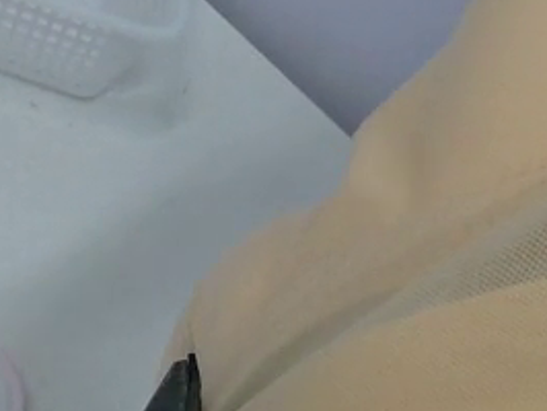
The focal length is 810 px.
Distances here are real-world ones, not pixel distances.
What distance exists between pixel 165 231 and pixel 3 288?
136 mm

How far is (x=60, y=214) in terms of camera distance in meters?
0.551

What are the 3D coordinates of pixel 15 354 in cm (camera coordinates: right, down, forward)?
(-15.3, 8.8, 46.6)

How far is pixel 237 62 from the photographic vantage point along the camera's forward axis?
2.545ft

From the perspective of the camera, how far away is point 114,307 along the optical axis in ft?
1.717

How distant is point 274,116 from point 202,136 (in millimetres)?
94

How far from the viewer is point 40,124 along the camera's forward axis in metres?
0.596

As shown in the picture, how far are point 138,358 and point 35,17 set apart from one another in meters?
0.237

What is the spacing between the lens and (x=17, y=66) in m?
0.599

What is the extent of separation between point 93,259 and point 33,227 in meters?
0.045

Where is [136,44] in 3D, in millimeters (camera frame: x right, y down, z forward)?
(-95, -110, 567)

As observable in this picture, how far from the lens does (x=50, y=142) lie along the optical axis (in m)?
0.590

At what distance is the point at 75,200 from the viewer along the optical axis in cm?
56.6

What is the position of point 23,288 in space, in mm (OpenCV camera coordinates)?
(-157, 53, 499)

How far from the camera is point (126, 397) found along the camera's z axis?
0.484m

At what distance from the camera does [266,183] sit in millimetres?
682
